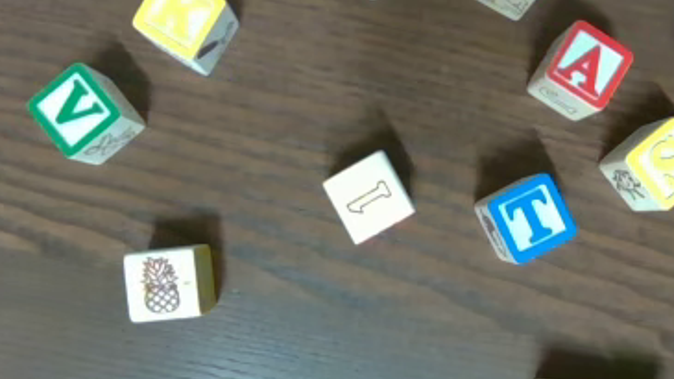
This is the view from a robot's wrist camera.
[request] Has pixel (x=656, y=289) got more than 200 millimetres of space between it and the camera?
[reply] yes
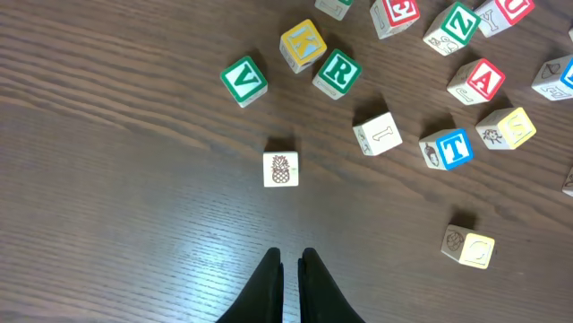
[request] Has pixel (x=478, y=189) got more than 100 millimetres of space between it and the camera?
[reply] yes
